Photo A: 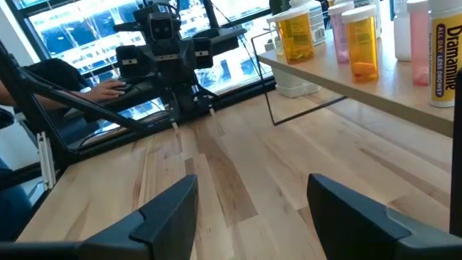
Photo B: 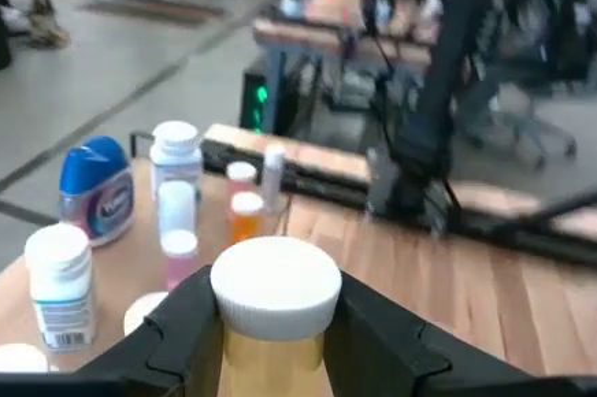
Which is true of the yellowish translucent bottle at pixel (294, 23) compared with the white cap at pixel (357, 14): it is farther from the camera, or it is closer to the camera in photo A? farther
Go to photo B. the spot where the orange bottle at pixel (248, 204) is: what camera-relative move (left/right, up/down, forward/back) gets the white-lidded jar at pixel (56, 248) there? 12.9 centimeters to the right, then 3.0 centimeters up, then 9.2 centimeters forward
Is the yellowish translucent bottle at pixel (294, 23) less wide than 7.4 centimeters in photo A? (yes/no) yes
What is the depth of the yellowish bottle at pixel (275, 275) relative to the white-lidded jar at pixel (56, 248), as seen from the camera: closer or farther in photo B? closer
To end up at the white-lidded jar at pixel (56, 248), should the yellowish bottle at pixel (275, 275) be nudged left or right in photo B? left
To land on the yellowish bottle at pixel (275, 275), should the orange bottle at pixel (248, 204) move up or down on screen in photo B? down
